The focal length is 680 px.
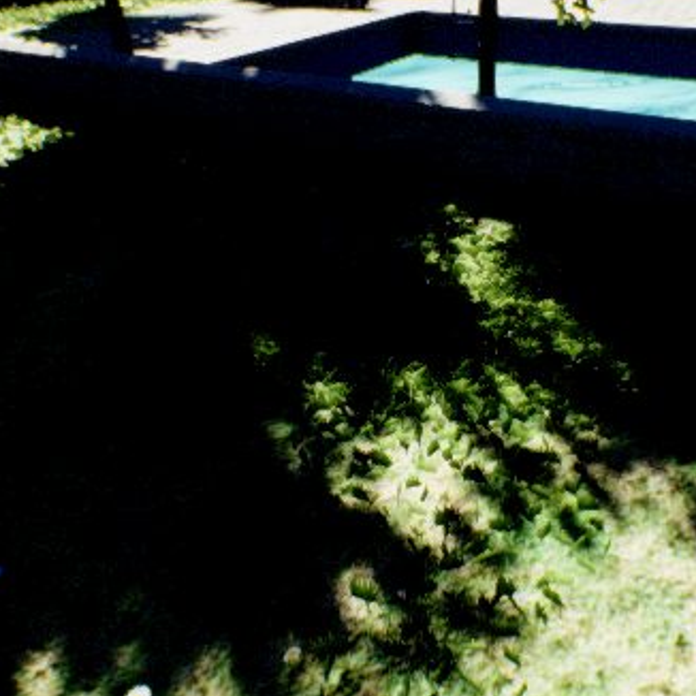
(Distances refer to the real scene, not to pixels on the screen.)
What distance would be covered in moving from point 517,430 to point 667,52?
1324cm

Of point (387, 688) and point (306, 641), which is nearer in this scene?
point (387, 688)

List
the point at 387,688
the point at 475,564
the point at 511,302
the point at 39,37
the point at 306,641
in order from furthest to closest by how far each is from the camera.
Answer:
the point at 39,37 → the point at 511,302 → the point at 475,564 → the point at 306,641 → the point at 387,688

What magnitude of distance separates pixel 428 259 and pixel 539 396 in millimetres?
1687

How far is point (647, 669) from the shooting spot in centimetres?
240

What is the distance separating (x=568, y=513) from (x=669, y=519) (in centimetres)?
44

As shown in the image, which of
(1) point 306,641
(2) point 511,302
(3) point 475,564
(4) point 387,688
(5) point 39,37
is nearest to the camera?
(4) point 387,688

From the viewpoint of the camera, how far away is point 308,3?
1782 centimetres

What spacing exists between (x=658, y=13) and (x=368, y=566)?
16.2 metres

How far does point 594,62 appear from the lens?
14.2 metres

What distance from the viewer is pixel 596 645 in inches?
98.0

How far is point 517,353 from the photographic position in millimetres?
3909

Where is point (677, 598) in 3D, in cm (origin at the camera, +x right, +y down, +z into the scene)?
(129, 96, 260)

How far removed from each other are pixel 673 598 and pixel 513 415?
1178mm

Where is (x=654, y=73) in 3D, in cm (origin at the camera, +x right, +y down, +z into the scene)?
(663, -591, 1355)

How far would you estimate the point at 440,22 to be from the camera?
15774 millimetres

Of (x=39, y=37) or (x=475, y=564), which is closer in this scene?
(x=475, y=564)

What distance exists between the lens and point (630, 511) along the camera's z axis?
2.96 meters

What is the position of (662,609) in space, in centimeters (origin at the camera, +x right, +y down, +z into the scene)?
(121, 98, 257)

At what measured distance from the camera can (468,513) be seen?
3.05 m

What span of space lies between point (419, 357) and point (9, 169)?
209 inches

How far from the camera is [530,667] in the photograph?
8.06 feet

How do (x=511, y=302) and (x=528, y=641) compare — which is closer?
(x=528, y=641)
